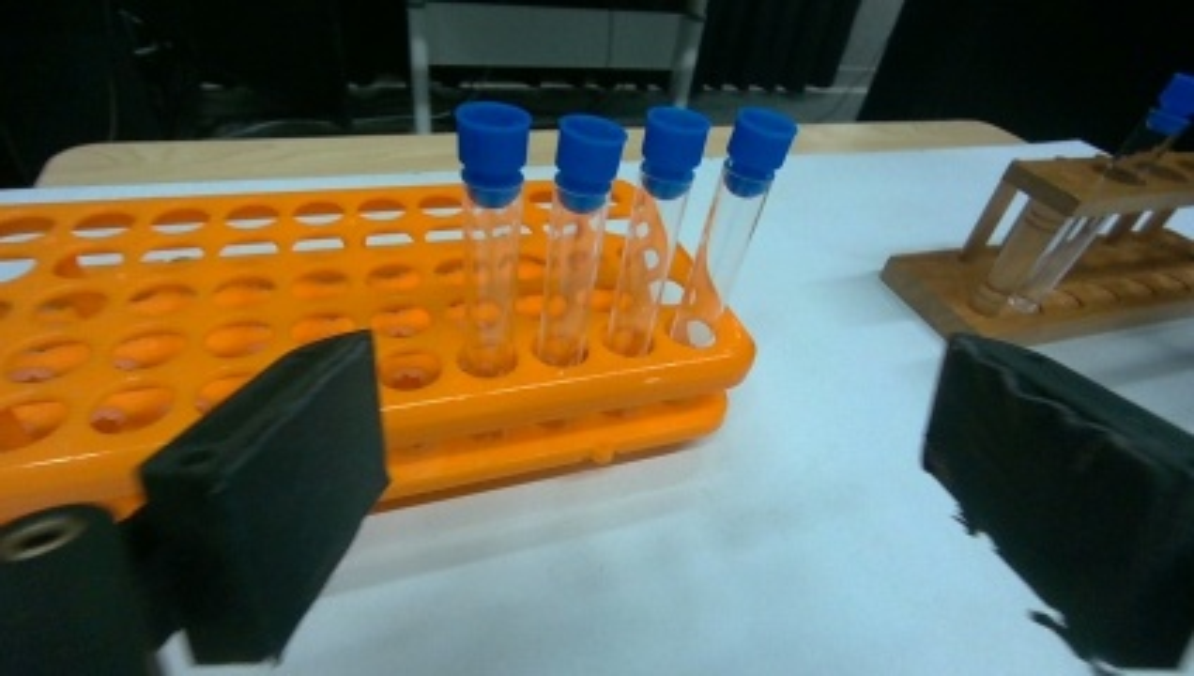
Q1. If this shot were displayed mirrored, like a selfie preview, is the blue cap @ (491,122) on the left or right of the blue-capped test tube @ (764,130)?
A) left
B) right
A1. B

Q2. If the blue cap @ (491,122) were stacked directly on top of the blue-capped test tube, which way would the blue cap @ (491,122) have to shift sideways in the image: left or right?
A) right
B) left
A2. A

